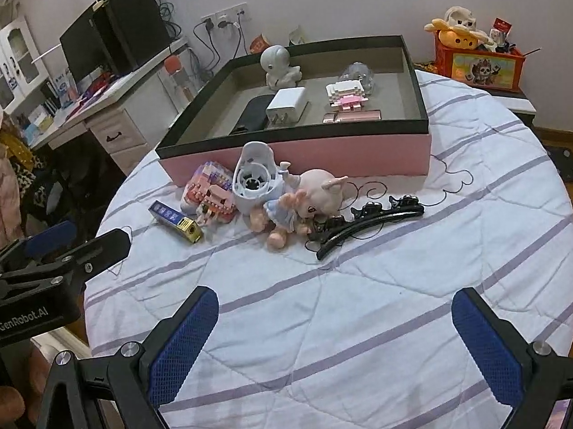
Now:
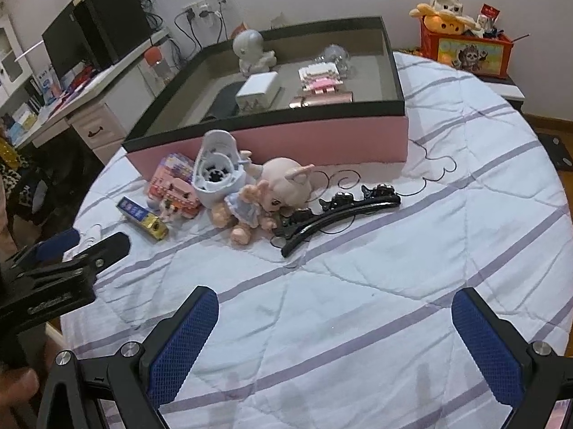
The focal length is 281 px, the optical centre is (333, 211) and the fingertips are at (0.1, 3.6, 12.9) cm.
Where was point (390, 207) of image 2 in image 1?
[415, 216]
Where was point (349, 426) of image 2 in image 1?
[378, 412]
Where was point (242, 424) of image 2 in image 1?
[277, 413]
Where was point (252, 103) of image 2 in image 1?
[283, 117]
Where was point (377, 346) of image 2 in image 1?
[404, 339]
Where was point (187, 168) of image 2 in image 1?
[223, 176]
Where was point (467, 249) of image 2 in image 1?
[483, 253]
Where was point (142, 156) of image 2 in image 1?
[175, 162]
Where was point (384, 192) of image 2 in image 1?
[409, 202]
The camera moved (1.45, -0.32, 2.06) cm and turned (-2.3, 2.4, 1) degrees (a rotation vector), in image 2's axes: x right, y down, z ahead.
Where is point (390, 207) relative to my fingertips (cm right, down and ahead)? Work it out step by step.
In image 1: (415, 216)
Lens distortion: too large to triangulate
Depth ≈ 20.0 cm
Right of the camera = (x − centre x) × depth ÷ focal length = (390 − 333) × 20.0 ÷ 281 = 4.1 cm
Down from the camera = (y − centre y) × depth ÷ focal length = (207 − 211) × 20.0 ÷ 281 = -0.3 cm
Offset = (right, down, depth) − fingertips = (4.1, -0.3, 20.0) − (0.1, 3.6, 12.9) = (4.0, -3.9, 7.1) cm
Between the fingers? no
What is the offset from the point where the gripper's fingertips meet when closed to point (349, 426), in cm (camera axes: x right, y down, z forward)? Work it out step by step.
In image 1: (378, 412)
Lens distortion: too large to triangulate
Depth ≈ 11.9 cm
Right of the camera ≈ 0.9 cm
Down from the camera ≈ 11.8 cm
Offset = (right, down, depth) − fingertips = (0.9, 11.8, 11.9) − (0.1, 3.6, 12.9) = (0.8, 8.2, -1.0) cm
Between the fingers? no
